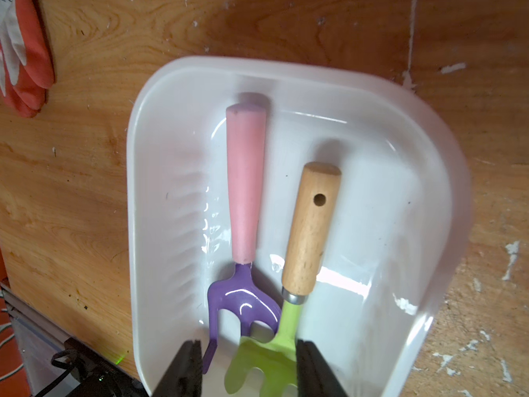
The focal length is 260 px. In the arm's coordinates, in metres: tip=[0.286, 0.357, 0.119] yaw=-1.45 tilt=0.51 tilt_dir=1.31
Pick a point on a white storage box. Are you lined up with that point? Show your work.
White storage box: pixel (395, 205)
Where the gripper would land: (320, 258)
Gap right in the picture: about 0.038 m
Gap up in the picture: about 0.035 m
Picture right, in the arm's axes = (cos(yaw), sin(yaw)) = (cos(-1.45), sin(-1.45)) = (0.121, -0.993)
Picture up, in the arm's axes = (-sin(yaw), cos(yaw)) = (0.993, 0.121)
Move = gap right * picture right + gap up * picture up = 0.038 * (0.121, -0.993) + 0.035 * (0.993, 0.121) = (0.039, -0.033) m
New position = tip + move = (0.286, 0.357) + (0.039, -0.033) = (0.325, 0.324) m
Length of the move = sqrt(0.039^2 + (-0.033)^2) = 0.051 m
Lined up (within 0.02 m)? 0.051 >= 0.02, so no
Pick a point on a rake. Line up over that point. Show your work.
Rake: pixel (311, 226)
Where the gripper would land: (320, 258)
Gap right in the picture: about -0.004 m
Gap up in the picture: about 0.022 m
Picture right, in the arm's axes = (cos(yaw), sin(yaw)) = (cos(-1.45), sin(-1.45)) = (0.121, -0.993)
Picture up, in the arm's axes = (-sin(yaw), cos(yaw)) = (0.993, 0.121)
Move = gap right * picture right + gap up * picture up = -0.004 * (0.121, -0.993) + 0.022 * (0.993, 0.121) = (0.021, 0.007) m
New position = tip + move = (0.286, 0.357) + (0.021, 0.007) = (0.307, 0.364) m
Length of the move = sqrt(0.021^2 + 0.007^2) = 0.022 m
Lined up before the move (within 0.02 m)? 0.022 >= 0.02, so no
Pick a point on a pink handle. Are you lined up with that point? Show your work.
Pink handle: pixel (245, 189)
Where the gripper would land: (320, 258)
Gap right in the picture: about -0.051 m
Gap up in the picture: about 0.038 m
Picture right, in the arm's axes = (cos(yaw), sin(yaw)) = (cos(-1.45), sin(-1.45)) = (0.121, -0.993)
Picture up, in the arm's axes = (-sin(yaw), cos(yaw)) = (0.993, 0.121)
Move = gap right * picture right + gap up * picture up = -0.051 * (0.121, -0.993) + 0.038 * (0.993, 0.121) = (0.032, 0.055) m
New position = tip + move = (0.286, 0.357) + (0.032, 0.055) = (0.318, 0.412) m
Length of the move = sqrt(0.032^2 + 0.055^2) = 0.064 m
Lined up (within 0.02 m)? 0.064 >= 0.02, so no
